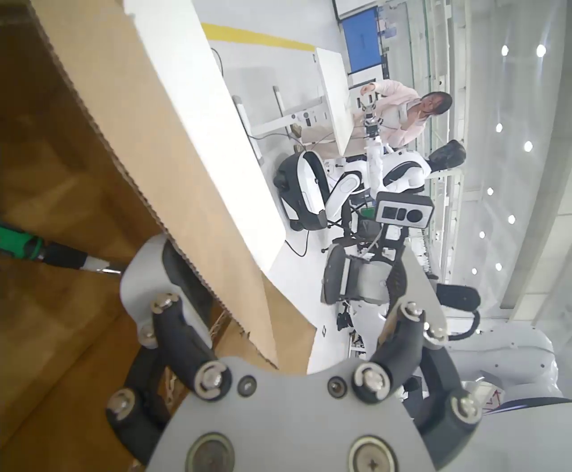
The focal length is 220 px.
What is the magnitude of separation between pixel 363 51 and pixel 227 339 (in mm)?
6855

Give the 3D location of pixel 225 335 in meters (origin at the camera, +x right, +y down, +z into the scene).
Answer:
(-0.057, 0.085, 0.181)

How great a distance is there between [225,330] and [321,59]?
1450 mm

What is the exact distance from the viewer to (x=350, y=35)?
4.819 meters

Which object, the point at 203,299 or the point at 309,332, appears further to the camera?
the point at 309,332

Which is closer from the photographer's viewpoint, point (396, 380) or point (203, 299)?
point (396, 380)

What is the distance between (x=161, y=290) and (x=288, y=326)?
0.192 m

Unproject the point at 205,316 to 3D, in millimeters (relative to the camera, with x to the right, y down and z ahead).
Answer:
(-39, 36, 95)

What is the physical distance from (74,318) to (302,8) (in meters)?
4.255

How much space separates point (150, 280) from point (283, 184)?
1.837 m

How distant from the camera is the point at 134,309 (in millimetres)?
79

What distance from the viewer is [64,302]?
0.635 feet

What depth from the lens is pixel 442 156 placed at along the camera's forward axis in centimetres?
155.2

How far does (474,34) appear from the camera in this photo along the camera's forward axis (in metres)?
3.855

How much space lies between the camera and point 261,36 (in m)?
1.847

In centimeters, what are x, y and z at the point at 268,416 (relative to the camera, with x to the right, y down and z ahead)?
(-0.6, 4.5, 5.2)

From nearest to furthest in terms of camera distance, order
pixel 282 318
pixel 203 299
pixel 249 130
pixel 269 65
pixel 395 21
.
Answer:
1. pixel 203 299
2. pixel 282 318
3. pixel 249 130
4. pixel 269 65
5. pixel 395 21

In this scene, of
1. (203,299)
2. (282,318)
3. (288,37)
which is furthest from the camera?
(288,37)

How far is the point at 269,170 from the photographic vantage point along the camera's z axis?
183.9 cm

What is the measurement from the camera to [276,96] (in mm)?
2018

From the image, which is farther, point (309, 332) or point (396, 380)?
point (309, 332)

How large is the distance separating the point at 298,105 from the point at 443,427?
2904 mm

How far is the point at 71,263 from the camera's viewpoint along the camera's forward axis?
0.191m
